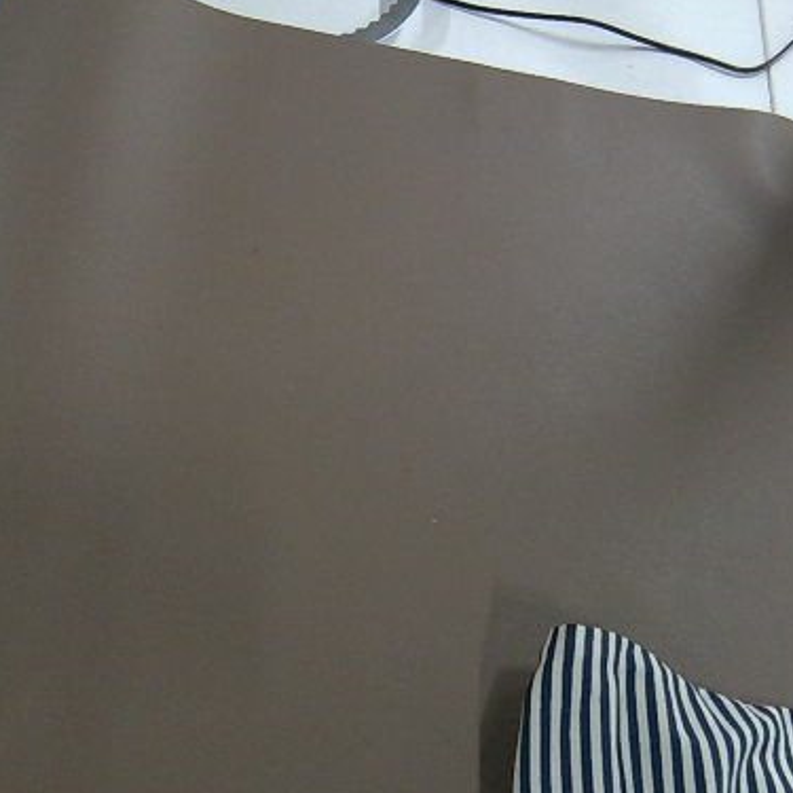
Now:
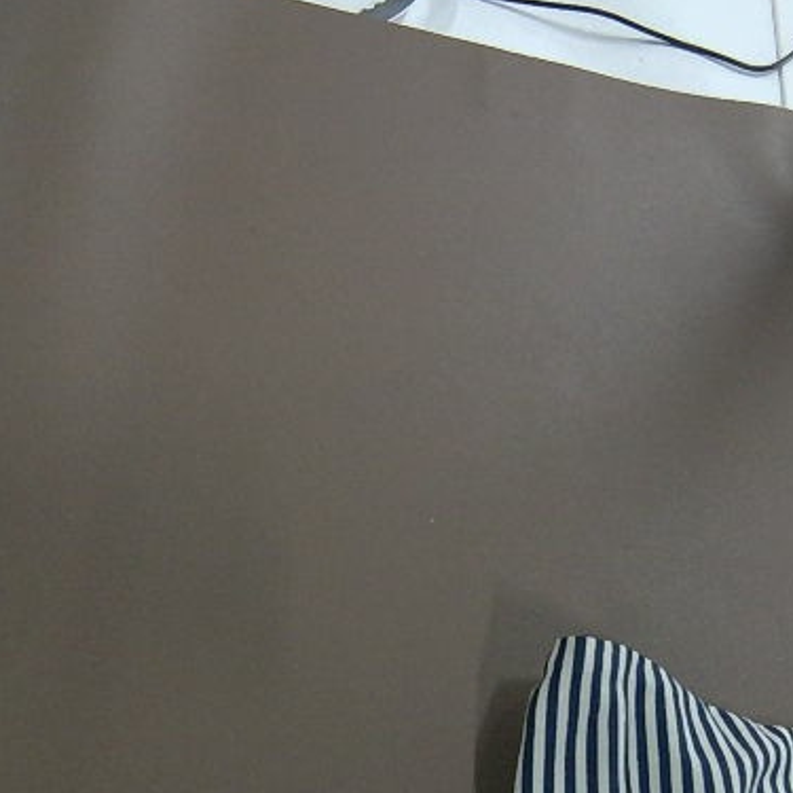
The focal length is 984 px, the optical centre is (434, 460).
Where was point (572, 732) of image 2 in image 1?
[565, 716]
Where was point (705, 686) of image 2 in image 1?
[698, 670]
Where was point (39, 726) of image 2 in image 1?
[67, 723]
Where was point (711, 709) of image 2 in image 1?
[701, 691]
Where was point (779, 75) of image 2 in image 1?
[767, 75]
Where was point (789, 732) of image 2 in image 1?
[778, 711]
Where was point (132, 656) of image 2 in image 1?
[152, 655]
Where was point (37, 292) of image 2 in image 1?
[53, 316]
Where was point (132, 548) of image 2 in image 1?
[149, 554]
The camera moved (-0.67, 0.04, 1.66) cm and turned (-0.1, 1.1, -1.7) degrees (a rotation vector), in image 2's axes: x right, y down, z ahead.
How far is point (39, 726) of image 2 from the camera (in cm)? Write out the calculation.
Same point in image 1: (67, 723)
Lens distortion: small
With the camera's turn undone = (67, 723) rotated by (0.1, -1.1, 1.7) degrees = (38, 712)
Disparity in y = 712 - 726 = -14 px
Pixels from centre = 712 - 460 = 252 px
Depth = (focal length · move down - pixels from centre · move ahead) / disparity = (984 · 0.04 - 252 · 1.66) / (-14) = (39.36 - 418.32) / (-14) = -378.96 / (-14) = 27.1 cm
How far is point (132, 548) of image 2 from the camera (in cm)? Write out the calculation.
Same point in image 1: (149, 554)
Lens distortion: small
With the camera's turn undone = (149, 554) rotated by (0.1, -1.1, 1.7) degrees = (126, 544)
Disparity in x = 126 - 132 = -6 px, too small to triangulate
Depth by eye ≈ 29.3 cm
